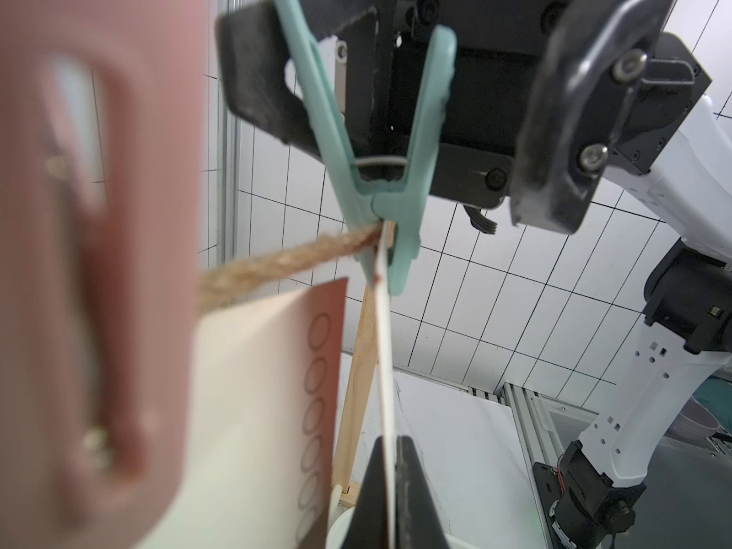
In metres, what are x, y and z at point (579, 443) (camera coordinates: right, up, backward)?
(0.293, -0.216, -0.400)

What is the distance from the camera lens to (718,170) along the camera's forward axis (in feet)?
0.68

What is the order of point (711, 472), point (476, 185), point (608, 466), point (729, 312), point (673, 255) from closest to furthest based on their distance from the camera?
point (476, 185) < point (729, 312) < point (673, 255) < point (608, 466) < point (711, 472)

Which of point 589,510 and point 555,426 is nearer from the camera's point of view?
point 589,510

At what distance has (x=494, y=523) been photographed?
0.43 metres

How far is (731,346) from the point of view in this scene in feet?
0.86

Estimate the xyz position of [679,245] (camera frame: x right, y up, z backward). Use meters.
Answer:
(0.332, 0.029, -0.303)

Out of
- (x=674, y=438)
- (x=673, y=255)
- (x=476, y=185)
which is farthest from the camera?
(x=674, y=438)

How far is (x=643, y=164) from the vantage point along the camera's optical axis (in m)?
0.20

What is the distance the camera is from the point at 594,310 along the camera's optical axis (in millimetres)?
593

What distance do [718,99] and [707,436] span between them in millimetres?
695

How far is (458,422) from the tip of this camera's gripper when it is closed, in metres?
0.55

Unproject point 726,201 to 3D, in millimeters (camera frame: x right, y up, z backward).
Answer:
(282, 54, -221)

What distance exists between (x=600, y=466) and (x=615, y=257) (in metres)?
0.36

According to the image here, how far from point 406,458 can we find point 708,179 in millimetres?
296

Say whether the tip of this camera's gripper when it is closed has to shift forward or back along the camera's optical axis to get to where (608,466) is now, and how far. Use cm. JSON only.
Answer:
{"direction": "forward", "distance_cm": 26.9}

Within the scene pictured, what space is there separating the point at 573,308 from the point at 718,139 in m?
0.47

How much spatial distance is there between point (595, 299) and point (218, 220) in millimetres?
788

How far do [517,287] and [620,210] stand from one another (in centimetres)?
21.6

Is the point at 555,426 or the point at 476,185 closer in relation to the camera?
the point at 476,185

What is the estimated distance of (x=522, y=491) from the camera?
482 millimetres

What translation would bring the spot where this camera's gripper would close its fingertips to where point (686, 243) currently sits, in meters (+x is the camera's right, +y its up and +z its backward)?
(0.316, 0.080, -0.193)

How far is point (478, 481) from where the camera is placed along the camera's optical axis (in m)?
0.48

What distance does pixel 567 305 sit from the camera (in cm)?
60.2

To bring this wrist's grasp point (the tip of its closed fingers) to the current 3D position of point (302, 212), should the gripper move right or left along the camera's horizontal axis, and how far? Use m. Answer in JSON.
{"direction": "left", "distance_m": 0.140}

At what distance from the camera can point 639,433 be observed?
34.0 cm

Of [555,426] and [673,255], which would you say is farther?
[555,426]
